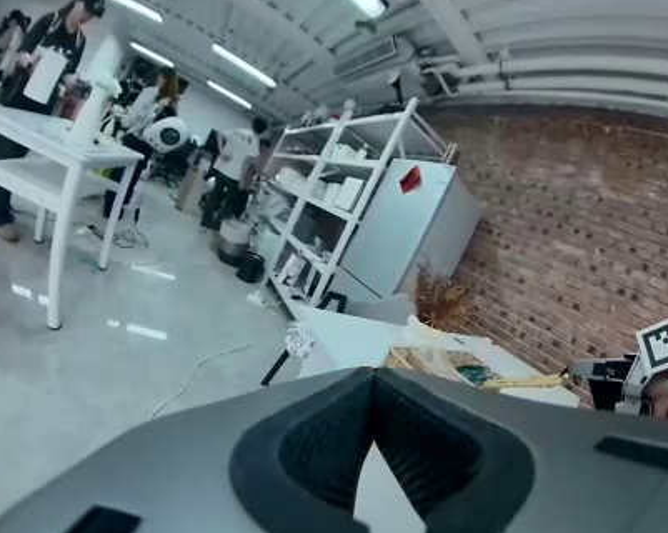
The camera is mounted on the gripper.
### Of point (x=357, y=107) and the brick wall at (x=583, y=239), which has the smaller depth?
The brick wall at (x=583, y=239)

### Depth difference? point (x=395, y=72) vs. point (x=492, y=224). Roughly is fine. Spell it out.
Forty centimetres

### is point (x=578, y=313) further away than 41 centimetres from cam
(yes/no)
Yes

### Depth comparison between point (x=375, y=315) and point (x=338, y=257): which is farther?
Point (x=338, y=257)

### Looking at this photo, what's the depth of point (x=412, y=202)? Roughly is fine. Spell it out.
One hundred thirty-nine centimetres

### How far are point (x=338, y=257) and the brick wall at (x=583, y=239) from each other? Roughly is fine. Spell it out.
One hundred fifty-nine centimetres

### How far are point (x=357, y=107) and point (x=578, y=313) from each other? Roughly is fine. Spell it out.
Two hundred eighty-eight centimetres

